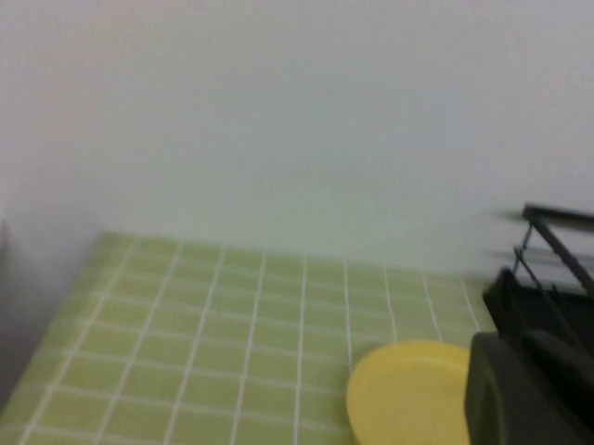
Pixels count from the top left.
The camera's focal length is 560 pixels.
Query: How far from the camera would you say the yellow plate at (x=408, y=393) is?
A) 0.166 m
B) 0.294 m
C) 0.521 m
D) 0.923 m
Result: C)
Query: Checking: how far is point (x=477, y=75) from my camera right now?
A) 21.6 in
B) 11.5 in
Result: A)
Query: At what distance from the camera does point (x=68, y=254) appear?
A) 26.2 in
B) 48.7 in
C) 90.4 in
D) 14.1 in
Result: A)
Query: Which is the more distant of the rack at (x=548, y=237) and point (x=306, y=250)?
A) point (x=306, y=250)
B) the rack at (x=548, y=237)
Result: A)
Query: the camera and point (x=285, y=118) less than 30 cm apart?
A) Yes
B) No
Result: B)
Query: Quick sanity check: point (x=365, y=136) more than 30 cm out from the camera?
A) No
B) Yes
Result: B)
